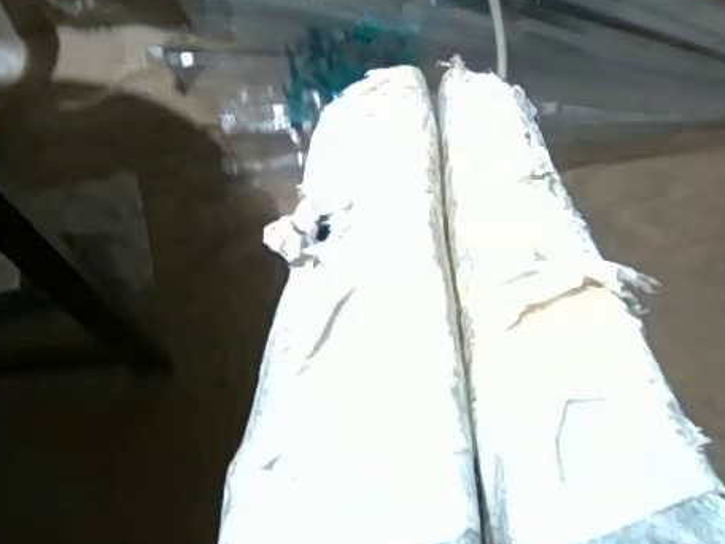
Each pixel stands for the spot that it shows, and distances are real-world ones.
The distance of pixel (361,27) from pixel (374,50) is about 2.3 cm.
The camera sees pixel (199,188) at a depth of 85.7 cm.
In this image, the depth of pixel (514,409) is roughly 7.6 cm.
